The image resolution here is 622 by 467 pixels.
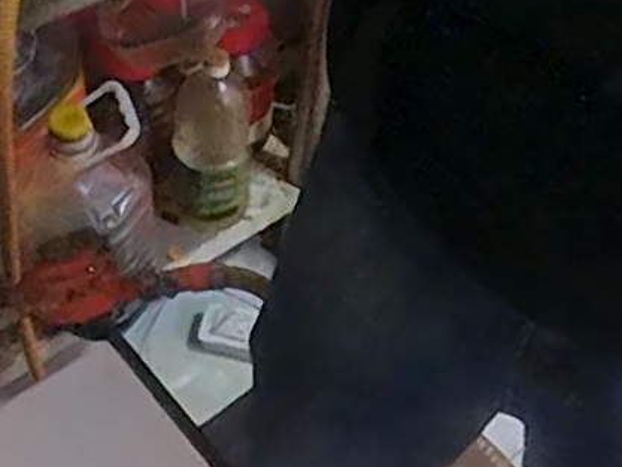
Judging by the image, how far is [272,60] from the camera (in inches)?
51.02

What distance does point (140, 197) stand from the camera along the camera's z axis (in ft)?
3.385

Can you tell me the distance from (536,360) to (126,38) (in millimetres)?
801

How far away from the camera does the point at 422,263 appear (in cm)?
50.4

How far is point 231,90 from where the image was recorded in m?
1.150

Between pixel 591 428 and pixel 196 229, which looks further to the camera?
pixel 196 229

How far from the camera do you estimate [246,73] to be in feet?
4.045

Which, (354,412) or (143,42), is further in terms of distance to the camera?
(143,42)

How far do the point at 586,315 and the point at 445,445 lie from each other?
22.0cm

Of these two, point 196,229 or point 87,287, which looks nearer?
point 87,287

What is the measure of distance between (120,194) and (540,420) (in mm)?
602

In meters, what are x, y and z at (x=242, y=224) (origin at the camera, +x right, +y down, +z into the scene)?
(-0.102, -0.013, 1.330)

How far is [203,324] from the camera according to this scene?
1382mm

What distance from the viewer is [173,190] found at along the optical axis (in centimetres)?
134.1

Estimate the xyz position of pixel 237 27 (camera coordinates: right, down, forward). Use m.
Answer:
(-0.099, -0.278, 1.212)

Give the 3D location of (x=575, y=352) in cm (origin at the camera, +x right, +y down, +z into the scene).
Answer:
(13.3, 6.0, 47.2)

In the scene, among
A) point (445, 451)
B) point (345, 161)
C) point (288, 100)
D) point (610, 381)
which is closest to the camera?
point (610, 381)

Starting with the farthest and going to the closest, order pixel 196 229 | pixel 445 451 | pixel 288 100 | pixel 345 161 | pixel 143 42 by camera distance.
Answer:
pixel 288 100 > pixel 196 229 > pixel 143 42 > pixel 445 451 > pixel 345 161

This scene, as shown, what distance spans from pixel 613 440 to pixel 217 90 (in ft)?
2.445

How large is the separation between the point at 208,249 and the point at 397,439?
69.1 centimetres

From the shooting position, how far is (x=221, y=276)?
728 millimetres

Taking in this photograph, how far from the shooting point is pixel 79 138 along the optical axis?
97.0 centimetres

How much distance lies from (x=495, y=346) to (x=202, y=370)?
0.913 m
